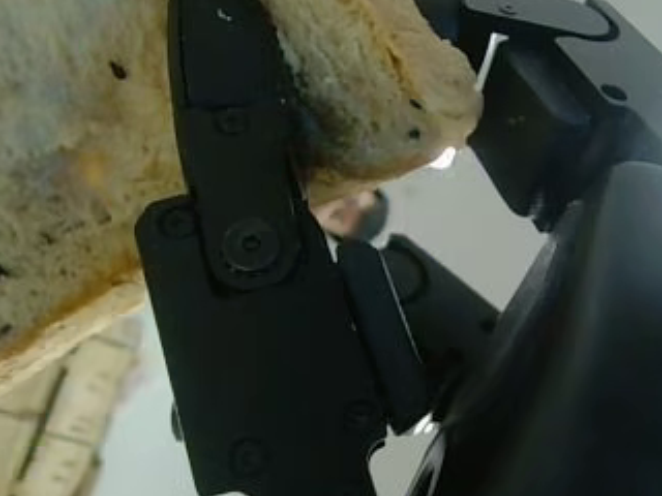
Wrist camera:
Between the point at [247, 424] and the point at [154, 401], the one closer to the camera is the point at [247, 424].
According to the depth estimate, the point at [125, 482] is 360 cm from the camera.
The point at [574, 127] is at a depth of 9 cm.
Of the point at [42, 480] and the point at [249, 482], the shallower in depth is the point at [249, 482].
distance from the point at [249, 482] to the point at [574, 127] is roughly 7 cm
